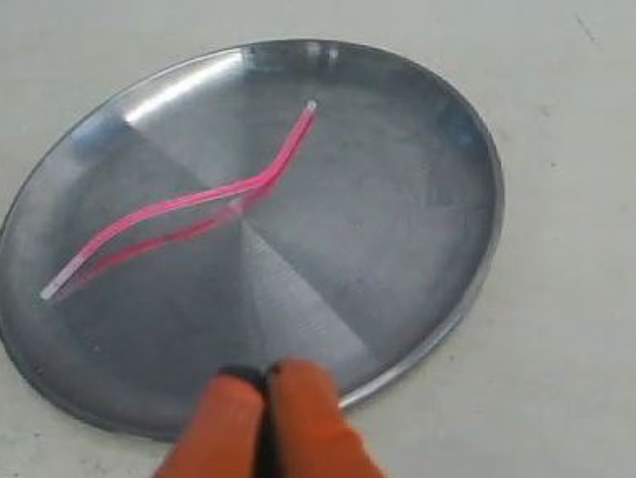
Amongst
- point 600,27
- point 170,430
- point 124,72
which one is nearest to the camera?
point 170,430

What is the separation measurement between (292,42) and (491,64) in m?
0.125

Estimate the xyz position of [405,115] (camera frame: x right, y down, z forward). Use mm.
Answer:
(50, -71, 472)

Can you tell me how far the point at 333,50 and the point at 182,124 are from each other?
106 millimetres

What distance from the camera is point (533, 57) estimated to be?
49.7 cm

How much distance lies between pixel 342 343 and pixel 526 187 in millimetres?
131

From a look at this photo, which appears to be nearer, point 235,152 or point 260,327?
point 260,327

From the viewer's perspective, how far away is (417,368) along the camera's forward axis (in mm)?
368

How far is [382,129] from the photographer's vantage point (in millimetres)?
471

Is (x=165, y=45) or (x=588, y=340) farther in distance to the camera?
(x=165, y=45)

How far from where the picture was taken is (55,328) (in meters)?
0.411

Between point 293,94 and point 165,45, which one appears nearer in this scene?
point 293,94

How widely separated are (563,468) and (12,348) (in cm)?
25.7

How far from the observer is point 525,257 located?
39.8 cm

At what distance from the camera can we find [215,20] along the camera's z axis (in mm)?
601

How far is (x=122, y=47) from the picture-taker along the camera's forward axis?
0.600 meters

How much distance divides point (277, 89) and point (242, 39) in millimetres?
83

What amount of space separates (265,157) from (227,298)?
0.103 metres

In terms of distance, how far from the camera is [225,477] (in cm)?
8.5

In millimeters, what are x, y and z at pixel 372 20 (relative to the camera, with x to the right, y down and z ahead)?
(37, -149, 559)

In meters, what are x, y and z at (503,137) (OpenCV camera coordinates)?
(0.102, -0.056, 0.457)

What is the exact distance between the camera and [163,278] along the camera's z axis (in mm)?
427

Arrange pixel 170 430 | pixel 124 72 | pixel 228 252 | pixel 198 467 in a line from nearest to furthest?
1. pixel 198 467
2. pixel 170 430
3. pixel 228 252
4. pixel 124 72
